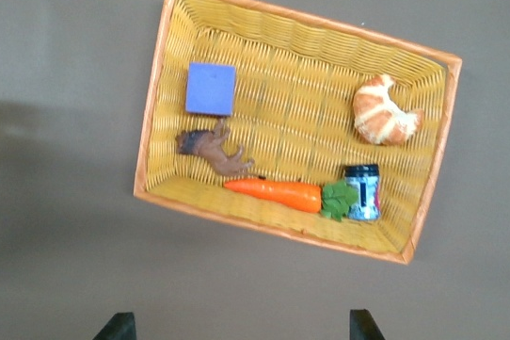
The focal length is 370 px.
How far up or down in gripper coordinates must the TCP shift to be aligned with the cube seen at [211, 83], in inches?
6.0 in up

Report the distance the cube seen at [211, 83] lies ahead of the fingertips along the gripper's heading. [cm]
around 32.6 cm

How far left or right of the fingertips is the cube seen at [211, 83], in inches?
2.4 in to the left

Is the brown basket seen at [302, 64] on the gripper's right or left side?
right

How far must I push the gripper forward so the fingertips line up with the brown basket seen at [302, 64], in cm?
around 38.9 cm

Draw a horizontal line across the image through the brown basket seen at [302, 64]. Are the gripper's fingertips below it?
yes

